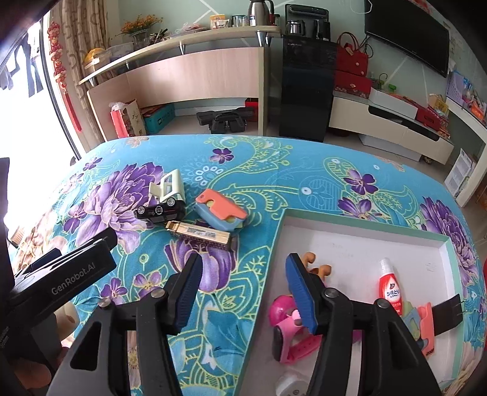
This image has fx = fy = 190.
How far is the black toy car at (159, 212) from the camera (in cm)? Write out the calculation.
Physical span ≈ 2.5 cm
Endpoints: (159, 203), (161, 223)
Span in pixels = √((161 - 159)² + (223 - 203)²) = 20 px
Distance = focal length · physical span / span in pixels = 190 · 2.5 / 20 = 23.8 cm
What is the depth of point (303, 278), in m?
0.083
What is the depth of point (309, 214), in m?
0.211
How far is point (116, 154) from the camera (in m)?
0.383
